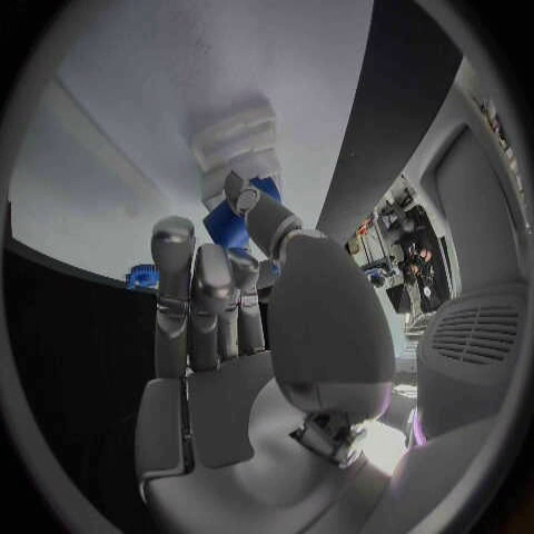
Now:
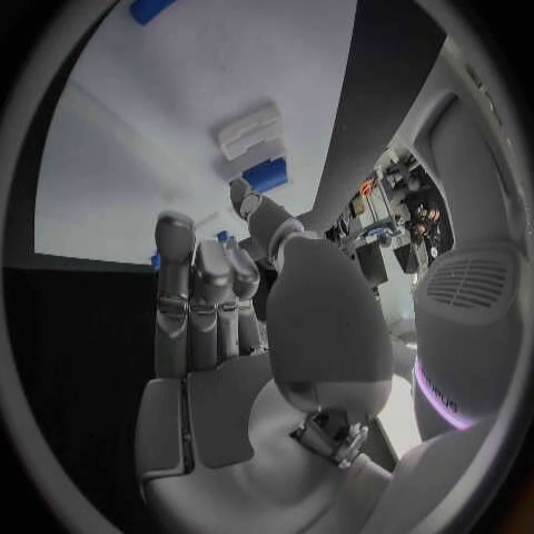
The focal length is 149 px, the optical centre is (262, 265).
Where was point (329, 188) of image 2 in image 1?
[328, 224]
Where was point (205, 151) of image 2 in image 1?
[178, 158]
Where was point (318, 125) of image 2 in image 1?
[323, 143]
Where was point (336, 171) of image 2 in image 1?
[337, 206]
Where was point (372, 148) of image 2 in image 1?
[378, 182]
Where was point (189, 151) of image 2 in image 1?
[159, 156]
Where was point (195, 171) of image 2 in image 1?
[167, 183]
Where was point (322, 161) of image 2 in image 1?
[323, 192]
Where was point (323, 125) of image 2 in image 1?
[328, 144]
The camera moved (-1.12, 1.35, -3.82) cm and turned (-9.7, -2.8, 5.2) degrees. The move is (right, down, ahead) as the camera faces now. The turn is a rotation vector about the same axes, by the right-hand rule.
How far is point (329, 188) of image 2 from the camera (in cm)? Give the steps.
In image 1: (328, 224)
Lens distortion: too large to triangulate
Estimated depth ≈ 29.5 cm
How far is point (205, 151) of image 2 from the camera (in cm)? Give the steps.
In image 1: (178, 158)
Lens distortion: too large to triangulate
Estimated depth ≈ 12.2 cm
